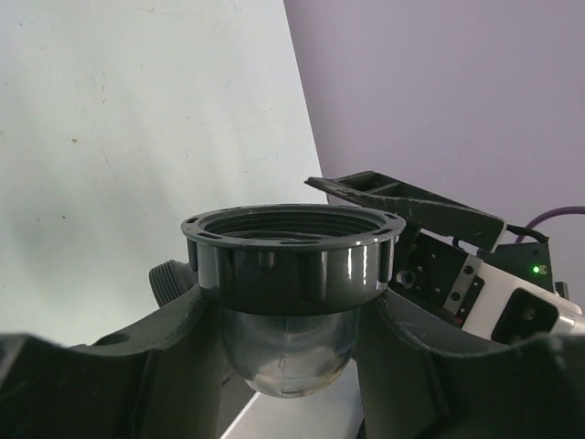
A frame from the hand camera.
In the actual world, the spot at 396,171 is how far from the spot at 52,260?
65.0 cm
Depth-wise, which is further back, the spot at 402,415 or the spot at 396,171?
the spot at 396,171
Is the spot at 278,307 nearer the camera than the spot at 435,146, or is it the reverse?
the spot at 278,307
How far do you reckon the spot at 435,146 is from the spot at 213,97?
45.8 cm
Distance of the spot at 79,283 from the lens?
34.3 cm
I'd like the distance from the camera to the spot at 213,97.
52.3 cm
